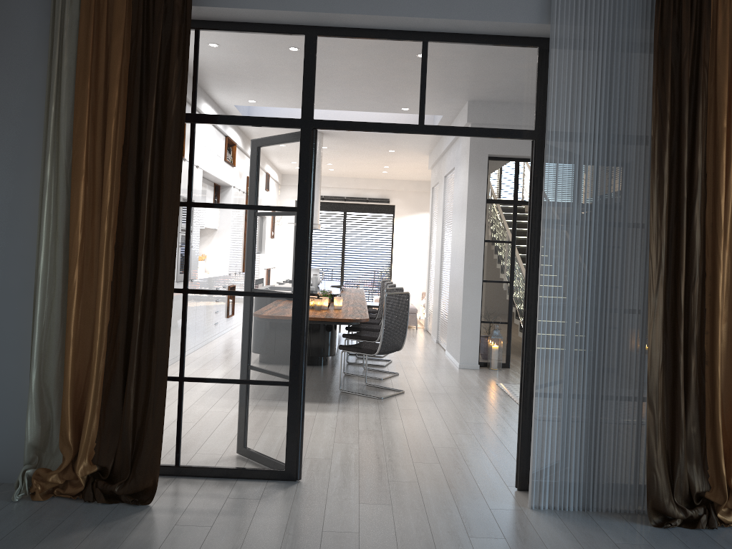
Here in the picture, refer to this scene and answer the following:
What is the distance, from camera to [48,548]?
9.31ft

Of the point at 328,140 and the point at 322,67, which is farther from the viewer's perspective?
the point at 328,140

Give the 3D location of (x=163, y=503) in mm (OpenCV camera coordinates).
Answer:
(-1070, 1209, 3391)

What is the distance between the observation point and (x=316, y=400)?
589 cm

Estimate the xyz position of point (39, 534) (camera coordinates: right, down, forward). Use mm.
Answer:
(-1513, 1200, 2970)

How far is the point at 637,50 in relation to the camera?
3.51 meters

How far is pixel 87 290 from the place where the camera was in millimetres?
3463

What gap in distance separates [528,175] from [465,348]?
2.36 m

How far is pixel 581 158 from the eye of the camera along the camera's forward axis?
138 inches

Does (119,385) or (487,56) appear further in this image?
(487,56)

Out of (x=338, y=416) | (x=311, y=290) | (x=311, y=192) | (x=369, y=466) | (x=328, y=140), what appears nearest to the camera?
(x=311, y=192)

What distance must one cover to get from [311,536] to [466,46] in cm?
283

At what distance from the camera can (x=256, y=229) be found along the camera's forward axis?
12.4 feet

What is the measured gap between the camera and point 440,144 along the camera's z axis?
410 inches

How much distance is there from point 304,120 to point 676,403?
2607 millimetres

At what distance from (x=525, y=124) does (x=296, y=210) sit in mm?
1454

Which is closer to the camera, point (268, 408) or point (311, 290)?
point (268, 408)

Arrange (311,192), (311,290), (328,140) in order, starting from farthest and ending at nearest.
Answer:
1. (328,140)
2. (311,290)
3. (311,192)

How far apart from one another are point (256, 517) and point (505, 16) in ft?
9.88

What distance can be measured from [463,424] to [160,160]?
3.25 m

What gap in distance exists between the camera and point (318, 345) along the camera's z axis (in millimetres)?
7557

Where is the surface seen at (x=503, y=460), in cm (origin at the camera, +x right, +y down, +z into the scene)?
(94, 127, 439)

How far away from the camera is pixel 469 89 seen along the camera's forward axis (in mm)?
3754
